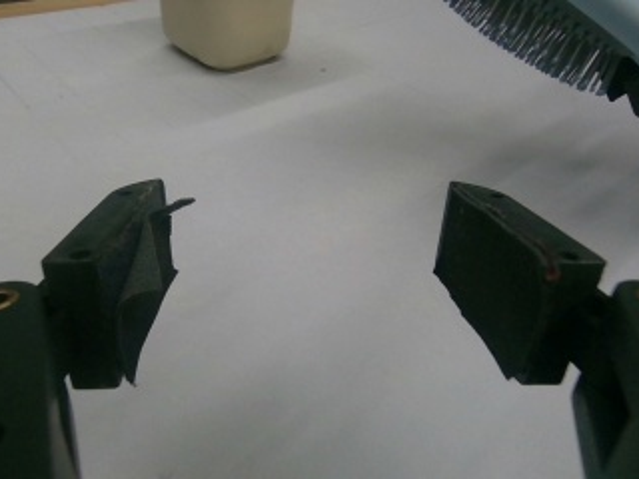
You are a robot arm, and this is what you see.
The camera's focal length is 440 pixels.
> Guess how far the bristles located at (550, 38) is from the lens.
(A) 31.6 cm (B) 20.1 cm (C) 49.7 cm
B
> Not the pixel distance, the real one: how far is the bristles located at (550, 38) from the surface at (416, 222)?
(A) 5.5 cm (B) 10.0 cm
B
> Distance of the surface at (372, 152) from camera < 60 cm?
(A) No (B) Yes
B
